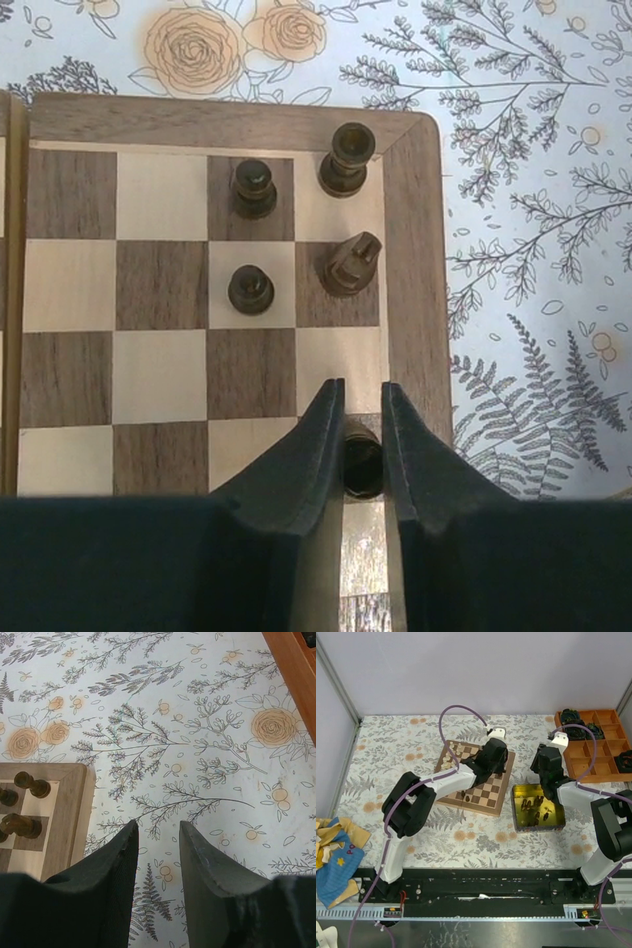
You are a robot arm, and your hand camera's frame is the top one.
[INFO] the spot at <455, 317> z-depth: 23 cm
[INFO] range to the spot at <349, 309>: 20 cm
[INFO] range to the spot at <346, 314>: 20 cm
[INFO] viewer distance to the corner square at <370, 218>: 21 cm
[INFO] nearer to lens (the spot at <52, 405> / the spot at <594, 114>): the spot at <52, 405>
